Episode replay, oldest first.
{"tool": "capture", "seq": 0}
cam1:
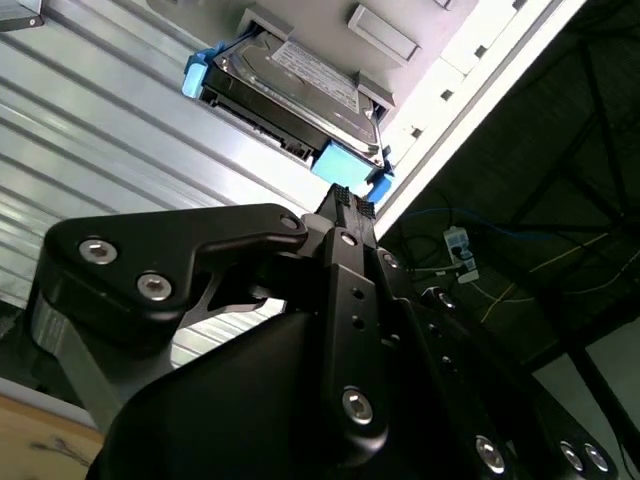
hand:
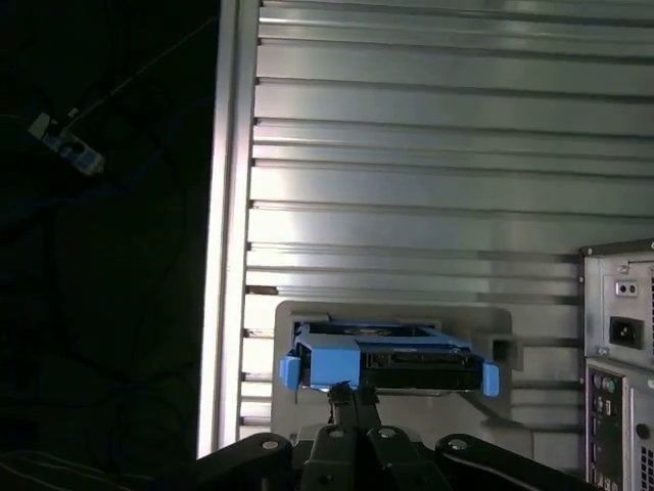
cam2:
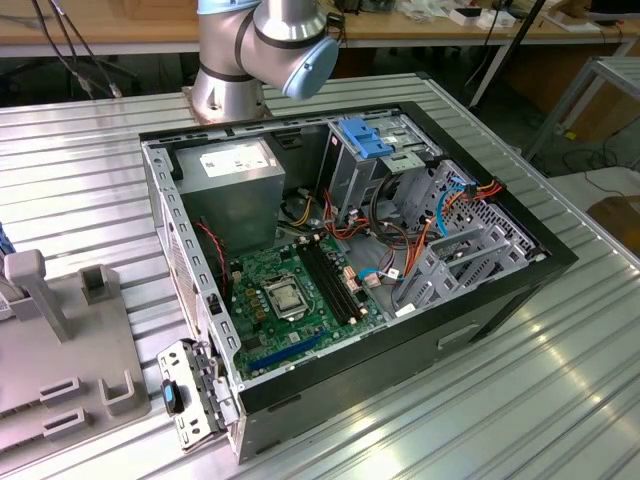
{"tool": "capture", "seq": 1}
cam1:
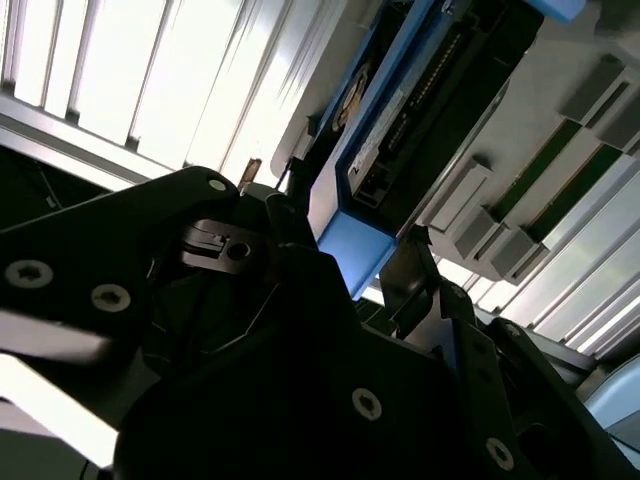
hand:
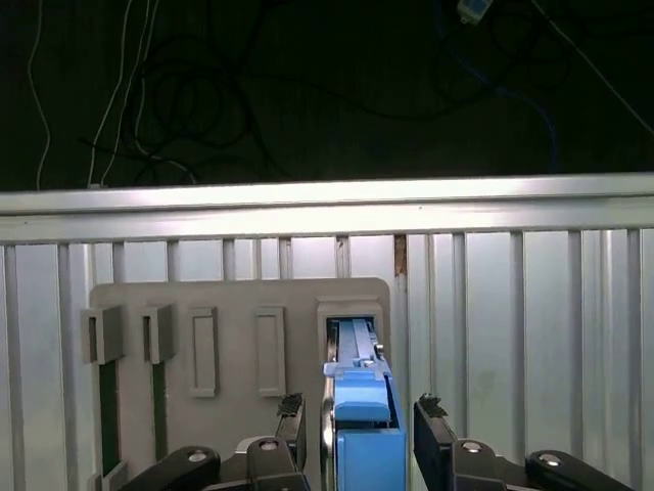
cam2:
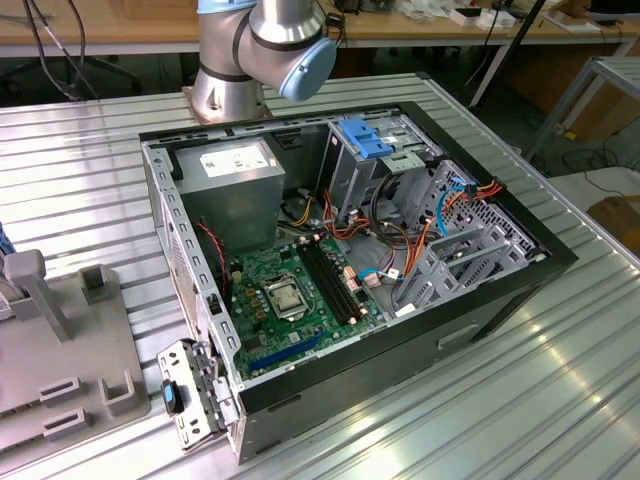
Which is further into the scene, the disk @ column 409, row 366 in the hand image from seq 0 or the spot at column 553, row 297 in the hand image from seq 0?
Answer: The spot at column 553, row 297 in the hand image from seq 0.
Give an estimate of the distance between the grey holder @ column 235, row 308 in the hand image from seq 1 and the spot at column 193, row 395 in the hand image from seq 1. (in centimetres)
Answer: 6.3 cm.
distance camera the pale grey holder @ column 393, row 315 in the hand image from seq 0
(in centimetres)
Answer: 37.1 cm.
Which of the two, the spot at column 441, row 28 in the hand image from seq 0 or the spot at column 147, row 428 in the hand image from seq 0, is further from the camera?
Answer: The spot at column 147, row 428 in the hand image from seq 0.
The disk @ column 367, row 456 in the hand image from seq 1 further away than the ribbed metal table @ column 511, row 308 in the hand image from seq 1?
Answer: No.
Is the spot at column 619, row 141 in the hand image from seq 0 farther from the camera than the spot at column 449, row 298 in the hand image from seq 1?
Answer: Yes.
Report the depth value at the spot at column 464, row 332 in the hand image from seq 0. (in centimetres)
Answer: 37.0 cm.
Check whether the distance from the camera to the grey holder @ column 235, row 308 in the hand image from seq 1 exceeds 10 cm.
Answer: Yes.
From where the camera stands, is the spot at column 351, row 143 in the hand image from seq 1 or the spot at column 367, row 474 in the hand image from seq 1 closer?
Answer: The spot at column 367, row 474 in the hand image from seq 1.
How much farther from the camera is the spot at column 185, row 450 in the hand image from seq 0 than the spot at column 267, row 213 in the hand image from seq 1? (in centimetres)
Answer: 89.5 cm.
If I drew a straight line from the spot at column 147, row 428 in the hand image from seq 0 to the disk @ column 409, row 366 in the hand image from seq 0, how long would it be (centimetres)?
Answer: 120.2 cm.
